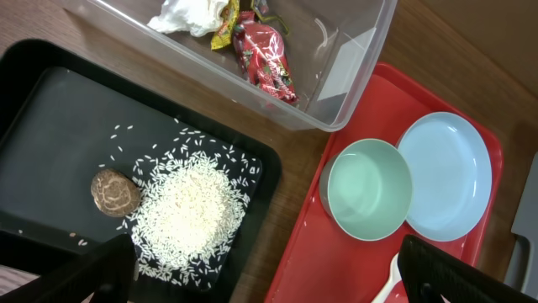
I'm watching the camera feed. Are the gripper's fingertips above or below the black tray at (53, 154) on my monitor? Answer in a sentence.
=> In the picture, the gripper's fingertips are below the black tray at (53, 154).
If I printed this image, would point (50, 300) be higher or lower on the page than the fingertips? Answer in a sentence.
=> Point (50, 300) is lower in the image.
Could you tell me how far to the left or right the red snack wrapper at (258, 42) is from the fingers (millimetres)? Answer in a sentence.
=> The side offset from the fingertips to the red snack wrapper at (258, 42) works out to 12 millimetres to the left.
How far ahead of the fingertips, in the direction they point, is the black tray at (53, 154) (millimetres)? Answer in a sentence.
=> The forward distance from the fingertips along the gripper's pointing direction to the black tray at (53, 154) is 167 millimetres.
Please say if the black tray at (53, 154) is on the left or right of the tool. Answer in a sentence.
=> To reach the black tray at (53, 154), the hand has to go left.
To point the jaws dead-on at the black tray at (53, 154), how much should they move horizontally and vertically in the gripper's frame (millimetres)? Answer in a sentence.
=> Aligning the claw with the black tray at (53, 154) in the end effector's frame takes 214 millimetres to the left and 47 millimetres down.
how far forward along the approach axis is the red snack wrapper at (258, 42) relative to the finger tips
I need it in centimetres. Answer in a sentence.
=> The forward distance from the fingertips along the gripper's pointing direction to the red snack wrapper at (258, 42) is 25.0 centimetres.
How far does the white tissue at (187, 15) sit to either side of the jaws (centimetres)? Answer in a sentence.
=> Compared with the fingertips, the white tissue at (187, 15) sits off to the side by 8.7 centimetres to the left.
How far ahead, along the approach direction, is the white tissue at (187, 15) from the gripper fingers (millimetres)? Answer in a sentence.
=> Only counting the approach direction, the white tissue at (187, 15) is forward of the fingertip plane by 250 millimetres.
